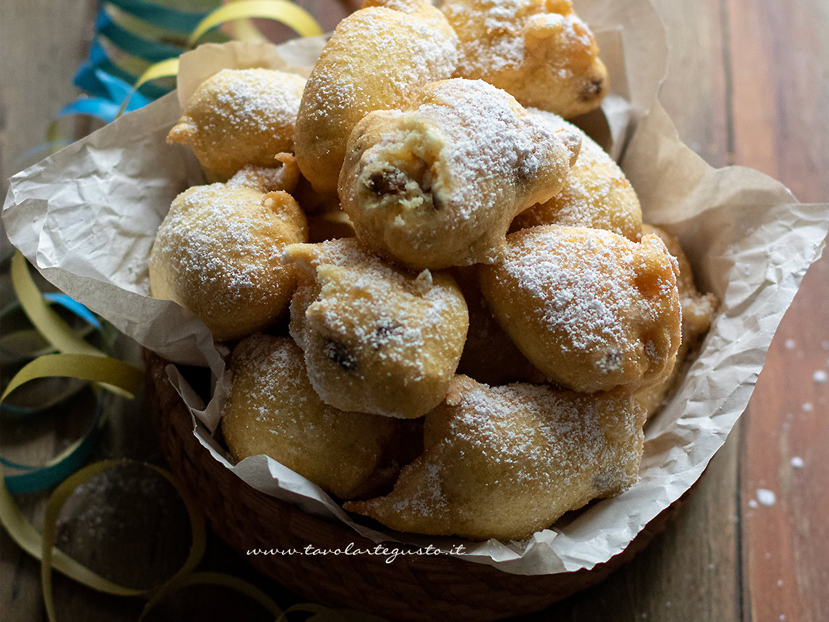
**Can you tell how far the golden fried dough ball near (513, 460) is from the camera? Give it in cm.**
27.9

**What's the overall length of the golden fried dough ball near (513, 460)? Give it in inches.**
2.8

